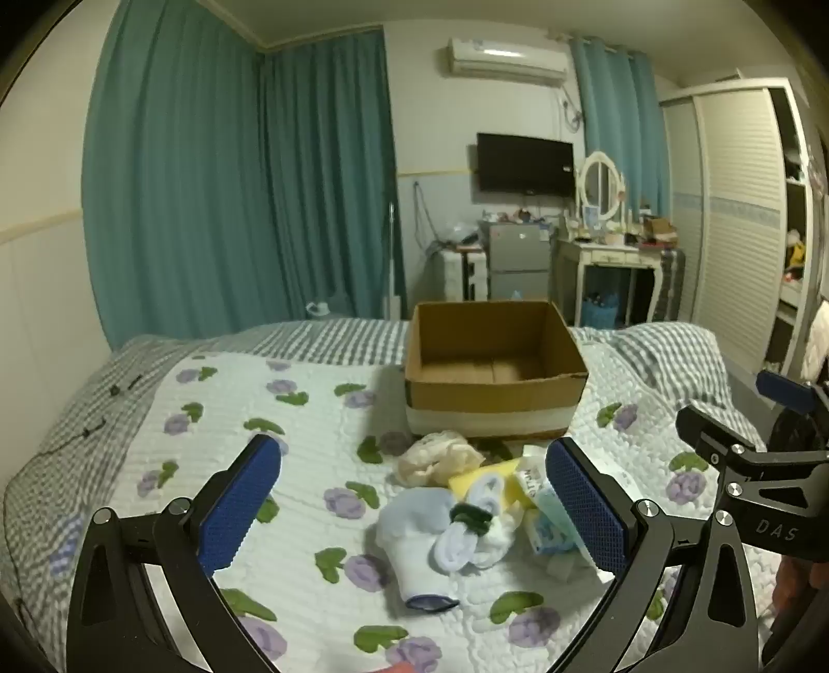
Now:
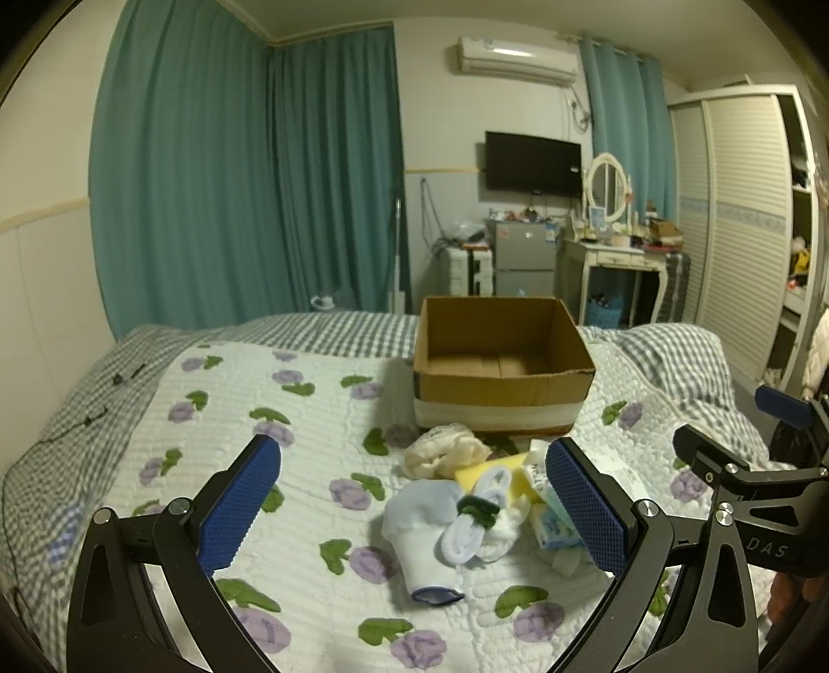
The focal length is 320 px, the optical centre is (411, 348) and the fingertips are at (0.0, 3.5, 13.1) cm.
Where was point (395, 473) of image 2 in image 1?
[389, 481]
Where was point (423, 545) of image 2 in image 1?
[416, 553]
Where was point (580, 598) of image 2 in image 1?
[575, 602]
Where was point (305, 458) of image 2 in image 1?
[300, 467]
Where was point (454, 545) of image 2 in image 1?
[447, 553]
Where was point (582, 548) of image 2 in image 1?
[577, 553]
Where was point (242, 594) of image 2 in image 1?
[238, 603]
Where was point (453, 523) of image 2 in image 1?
[446, 530]
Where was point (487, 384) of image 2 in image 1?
[479, 391]
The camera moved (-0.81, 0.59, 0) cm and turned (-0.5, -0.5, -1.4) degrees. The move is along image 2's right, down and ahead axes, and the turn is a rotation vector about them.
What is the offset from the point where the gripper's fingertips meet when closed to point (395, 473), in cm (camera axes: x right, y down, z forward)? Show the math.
In image 1: (389, 481)
Lens distortion: small
With the camera's turn undone = (389, 481) rotated by (0.5, 0.5, 1.4) degrees = (389, 477)
Shift in x = 389 - 395 = -6 px, too small to triangulate
Estimated depth ~ 36.0 cm
Right of the camera ~ -1.9 cm
Down from the camera ~ 14.9 cm
From the fingertips = (right, down, depth) - fingertips = (-1.9, 14.9, 36.0) - (0.0, 3.5, 13.1) = (-1.9, 11.4, 22.9) cm
Would closing now pinch that exact spot? no
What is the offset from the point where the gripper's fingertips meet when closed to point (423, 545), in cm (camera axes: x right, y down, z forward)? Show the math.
In image 1: (416, 553)
Lens distortion: too large to triangulate
Estimated depth ~ 23.2 cm
Right of the camera ~ 1.0 cm
Down from the camera ~ 16.6 cm
From the fingertips = (right, down, depth) - fingertips = (1.0, 16.6, 23.2) - (0.0, 3.5, 13.1) = (1.0, 13.1, 10.1) cm
Would closing now pinch that exact spot? no
